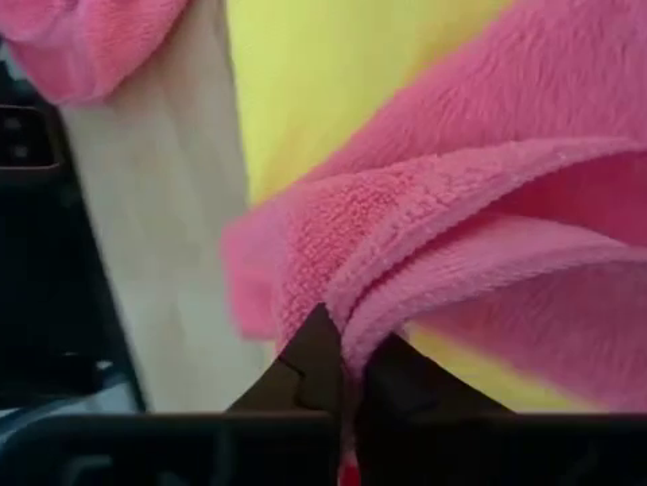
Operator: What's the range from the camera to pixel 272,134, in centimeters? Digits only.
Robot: 18.4
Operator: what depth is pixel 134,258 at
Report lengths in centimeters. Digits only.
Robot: 26.6
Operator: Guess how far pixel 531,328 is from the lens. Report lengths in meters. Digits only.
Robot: 0.127
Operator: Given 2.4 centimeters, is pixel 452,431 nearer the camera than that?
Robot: No.
